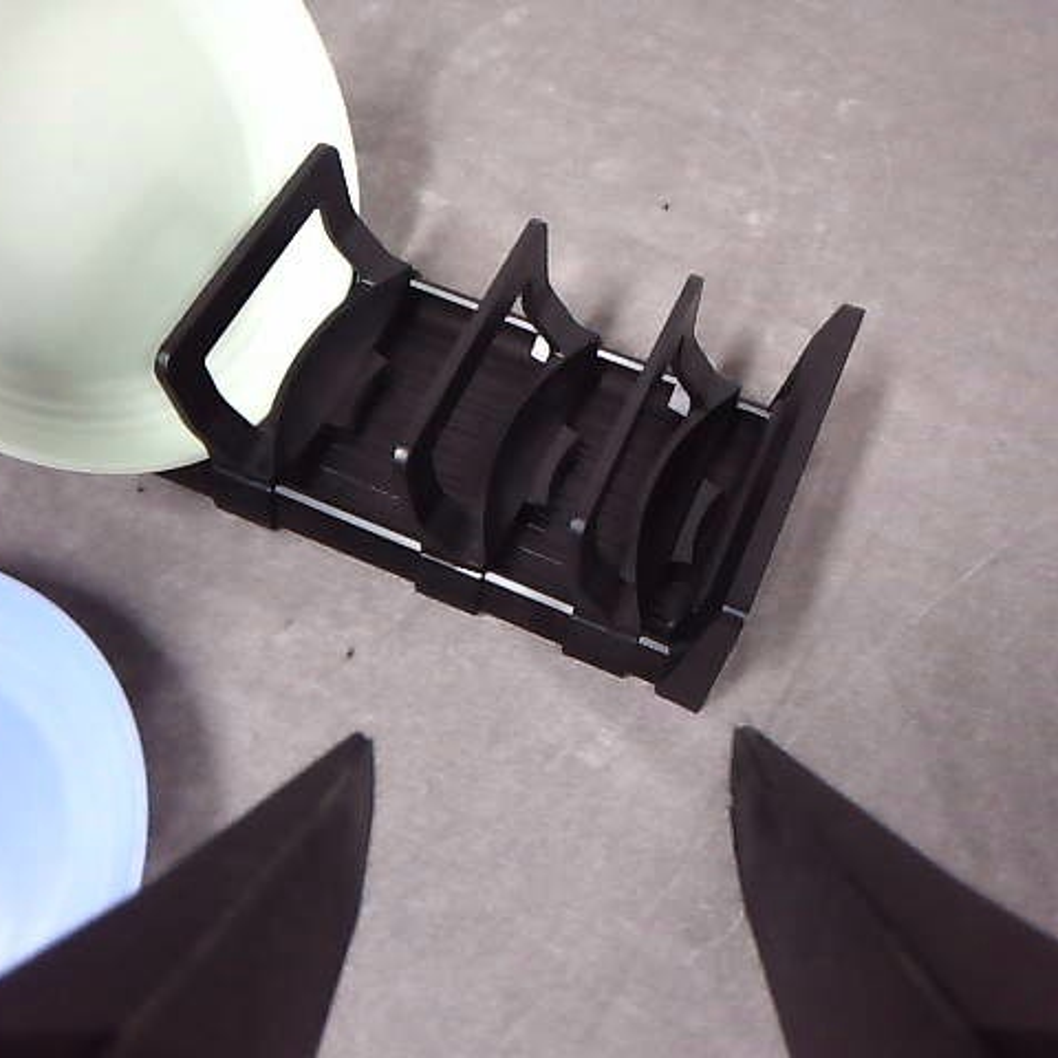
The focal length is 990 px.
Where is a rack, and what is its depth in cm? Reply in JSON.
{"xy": [563, 486], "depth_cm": 36.0}
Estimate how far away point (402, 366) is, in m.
0.384
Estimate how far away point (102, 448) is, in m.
0.320
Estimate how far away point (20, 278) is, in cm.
31.6
